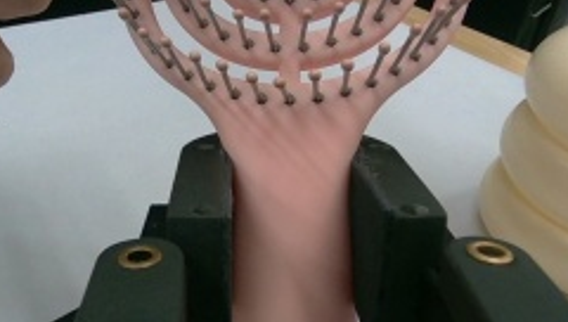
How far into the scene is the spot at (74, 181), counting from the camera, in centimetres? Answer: about 27.3 centimetres
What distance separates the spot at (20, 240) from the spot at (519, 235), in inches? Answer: about 9.1 inches
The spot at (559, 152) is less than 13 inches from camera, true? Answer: yep
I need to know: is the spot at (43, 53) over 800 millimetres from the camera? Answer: nope
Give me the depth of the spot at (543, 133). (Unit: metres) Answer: about 0.224 metres
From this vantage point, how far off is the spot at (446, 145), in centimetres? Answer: about 33.4 centimetres
